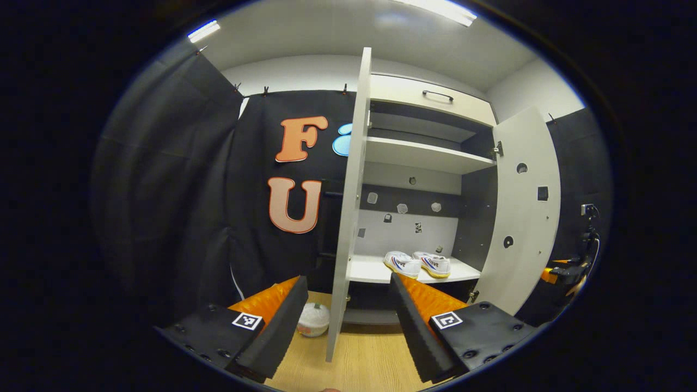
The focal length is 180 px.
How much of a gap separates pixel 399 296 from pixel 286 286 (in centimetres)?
9.0

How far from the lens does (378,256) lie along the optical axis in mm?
684

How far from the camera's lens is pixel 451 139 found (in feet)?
2.230

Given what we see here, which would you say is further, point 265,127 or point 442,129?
point 265,127

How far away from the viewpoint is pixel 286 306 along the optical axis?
3.58 inches

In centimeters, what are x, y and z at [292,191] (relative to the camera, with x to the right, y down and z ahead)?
(-29.3, -3.7, 87.1)

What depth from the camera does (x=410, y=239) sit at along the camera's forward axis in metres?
0.714

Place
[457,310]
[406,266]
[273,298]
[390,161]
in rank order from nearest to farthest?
[457,310]
[273,298]
[406,266]
[390,161]

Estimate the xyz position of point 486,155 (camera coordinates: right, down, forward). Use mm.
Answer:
(534, -183, 500)

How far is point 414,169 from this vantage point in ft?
2.346

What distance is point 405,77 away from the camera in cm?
50.5

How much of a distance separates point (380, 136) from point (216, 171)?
33.16 inches

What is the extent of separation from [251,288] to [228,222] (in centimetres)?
46.7

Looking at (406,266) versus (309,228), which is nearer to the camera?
(406,266)

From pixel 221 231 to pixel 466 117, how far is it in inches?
49.08

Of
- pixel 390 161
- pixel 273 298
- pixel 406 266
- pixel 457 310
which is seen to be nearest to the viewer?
pixel 457 310

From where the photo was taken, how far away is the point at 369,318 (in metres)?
0.490

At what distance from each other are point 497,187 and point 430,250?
0.443 m

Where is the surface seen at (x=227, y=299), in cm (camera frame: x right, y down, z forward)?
(-68.5, 65.5, 63.7)

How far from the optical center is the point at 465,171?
63.5cm

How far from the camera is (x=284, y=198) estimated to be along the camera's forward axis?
2.851ft

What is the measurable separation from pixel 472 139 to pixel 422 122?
257mm

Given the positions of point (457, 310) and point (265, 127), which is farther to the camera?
point (265, 127)
